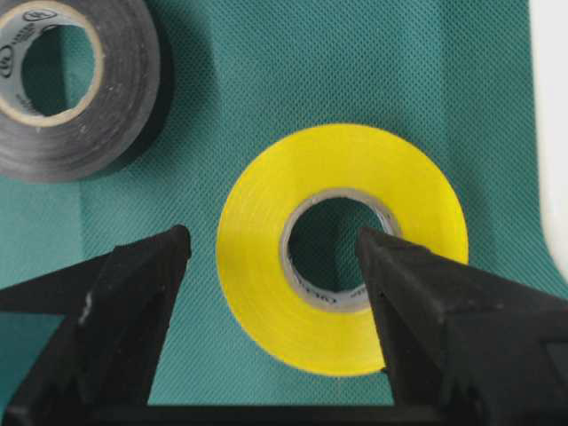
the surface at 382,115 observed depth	0.184 m
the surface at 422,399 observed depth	0.115 m
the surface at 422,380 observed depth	0.118 m
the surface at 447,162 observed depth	0.184 m
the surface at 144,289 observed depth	0.118 m
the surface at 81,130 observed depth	0.171 m
